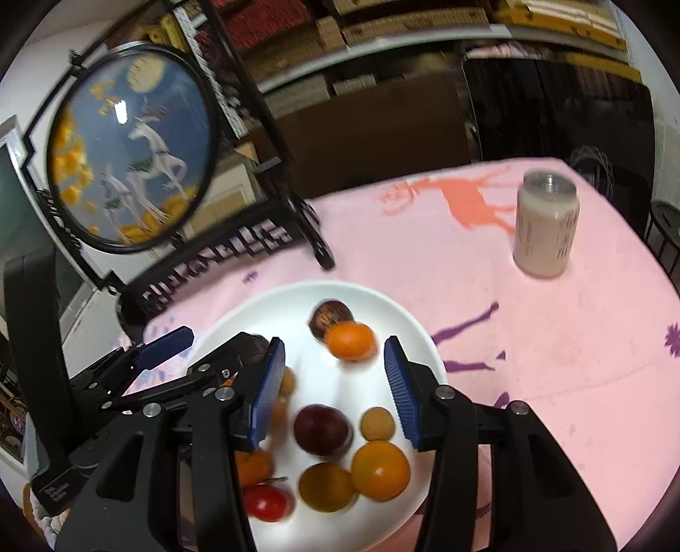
Where along the depth axis is the plum at (x=321, y=429), counting from the camera in centimetres? Round it. Use a full sentence. The z-distance from the camera to the plum at (x=321, y=429) is 15 centimetres.
Checking: how far is the dark brown fruit at (x=330, y=316) from my camera right now in centimetres? Round it. Use a full sentence. From where the picture was taken, the dark brown fruit at (x=330, y=316) is about 23 centimetres away.
If I'm looking through this camera, how far away is the blurred orange at (x=351, y=340) in centimetres? Round it. Use a full sentence. In camera coordinates, the blurred orange at (x=351, y=340) has a depth of 19 centimetres.
The white plate at (x=298, y=293) or the black carved stand at (x=238, y=242), farther from camera? Use a full sentence. Checking the white plate at (x=298, y=293) against the black carved stand at (x=238, y=242), the farther from the camera turns out to be the black carved stand.
Would the pale can at (x=546, y=225) be more than 30 centimetres from the camera in this shot? Write 1 for yes and 0 for no. 0
Pixel (x=257, y=227) and pixel (x=507, y=139): which of them is farther from the lens? Use a full sentence. Of pixel (x=257, y=227) and pixel (x=507, y=139), the one farther from the camera is pixel (x=507, y=139).
So how far is the white plate at (x=298, y=293) from the dark brown fruit at (x=330, y=316) in centimetres? Round it. Reply in plain English. Straight-line distance, the white plate at (x=298, y=293) to the dark brown fruit at (x=330, y=316): 5 centimetres.
Report the point-to-point distance between the plum at (x=321, y=429) and the black carved stand at (x=238, y=242). [centimetres] Round it. Use a full sentence. The segment joining the plum at (x=321, y=429) and the black carved stand at (x=238, y=242) has a length of 29 centimetres.
